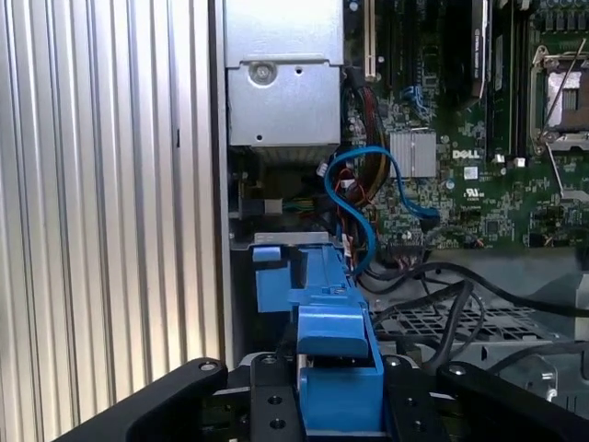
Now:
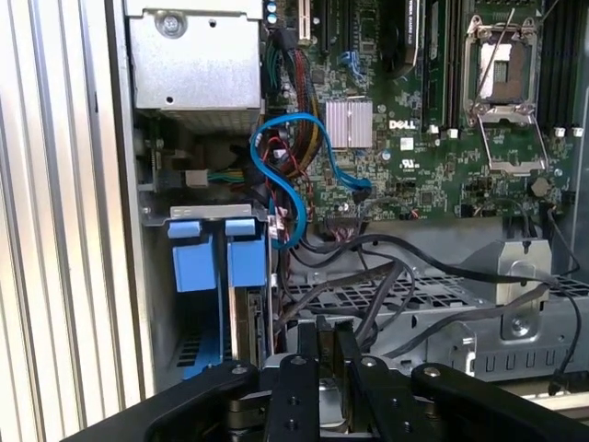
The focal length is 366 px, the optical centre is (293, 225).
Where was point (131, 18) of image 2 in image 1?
[229, 69]
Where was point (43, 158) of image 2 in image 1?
[131, 188]
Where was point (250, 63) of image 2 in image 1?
[332, 103]
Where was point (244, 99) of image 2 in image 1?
[326, 136]
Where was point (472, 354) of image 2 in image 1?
[553, 390]
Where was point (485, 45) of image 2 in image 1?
[552, 74]
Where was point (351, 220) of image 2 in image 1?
[414, 248]
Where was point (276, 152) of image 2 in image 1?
[343, 182]
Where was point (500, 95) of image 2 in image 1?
[570, 122]
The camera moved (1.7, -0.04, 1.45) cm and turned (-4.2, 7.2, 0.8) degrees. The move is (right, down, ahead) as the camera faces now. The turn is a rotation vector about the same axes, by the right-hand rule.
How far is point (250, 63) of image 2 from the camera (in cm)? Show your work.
Same point in image 1: (332, 103)
Lens distortion: small
Corrected for the turn = (332, 103) rotated by (4.2, -7.2, -0.8) degrees = (284, 73)
Parallax in x = 284 - 250 = 34 px
Pixels from centre = 284 - 293 = -9 px
Depth = (focal length * move right - pixels from centre * move ahead) / parallax = (366 * 1.7 - (-9) * 1.45) / 34 = (622.2 - (-13.05)) / 34 = 635.25 / 34 = 18.7 cm
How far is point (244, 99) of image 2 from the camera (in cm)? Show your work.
Same point in image 1: (326, 136)
Lens distortion: small
Corrected for the turn = (326, 136) rotated by (4.2, -7.2, -0.8) degrees = (279, 107)
Parallax in x = 279 - 244 = 35 px
Pixels from centre = 279 - 293 = -14 px
Depth = (focal length * move right - pixels from centre * move ahead) / parallax = (366 * 1.7 - (-14) * 1.45) / 35 = (622.2 - (-20.3)) / 35 = 642.5 / 35 = 18.4 cm
